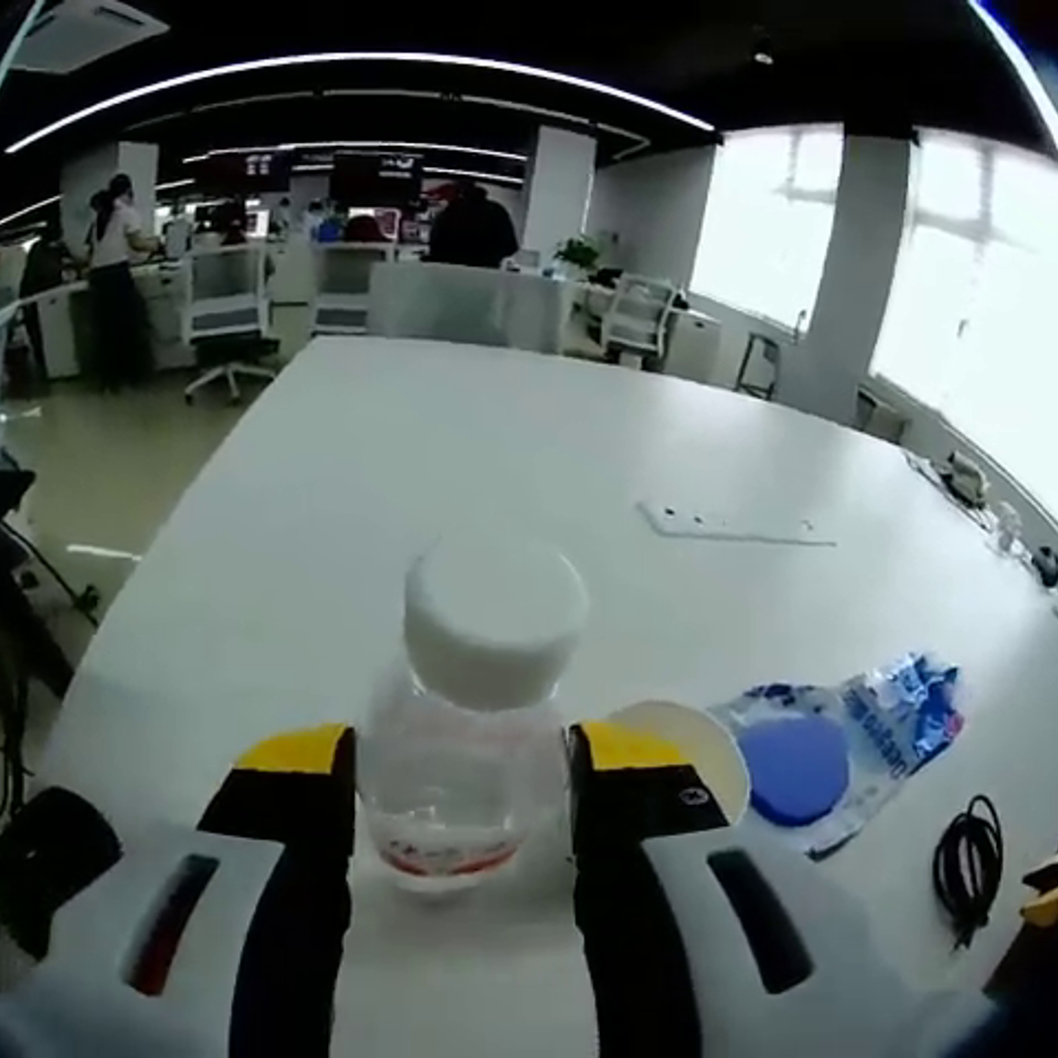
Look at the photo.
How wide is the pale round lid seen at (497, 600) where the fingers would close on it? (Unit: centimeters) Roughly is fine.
3 centimetres
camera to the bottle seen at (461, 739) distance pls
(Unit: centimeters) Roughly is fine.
8 centimetres
